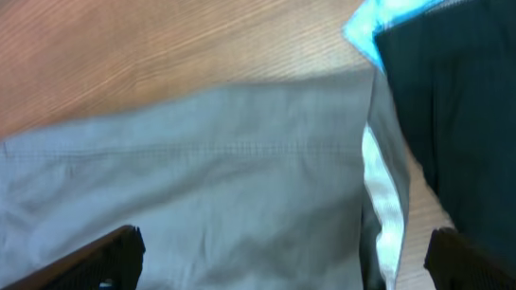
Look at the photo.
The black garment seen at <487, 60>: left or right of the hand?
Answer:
right
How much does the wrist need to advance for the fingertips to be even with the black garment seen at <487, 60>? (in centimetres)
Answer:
18.5 cm
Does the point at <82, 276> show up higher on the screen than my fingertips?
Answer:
no
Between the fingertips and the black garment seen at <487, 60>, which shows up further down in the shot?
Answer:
the fingertips
